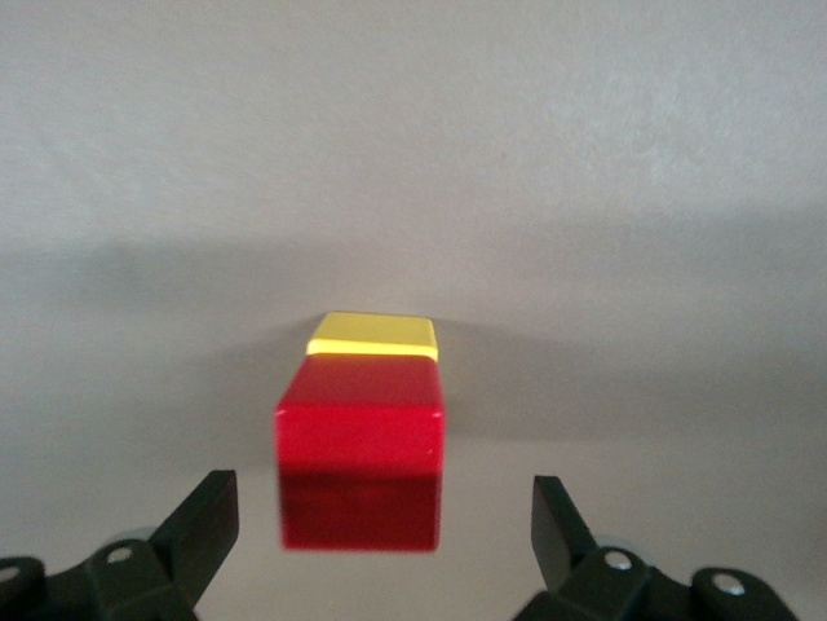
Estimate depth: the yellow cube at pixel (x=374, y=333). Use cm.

I'd estimate 21.2 cm.

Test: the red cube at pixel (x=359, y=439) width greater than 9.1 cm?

no

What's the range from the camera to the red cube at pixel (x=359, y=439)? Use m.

I'd estimate 0.149 m.

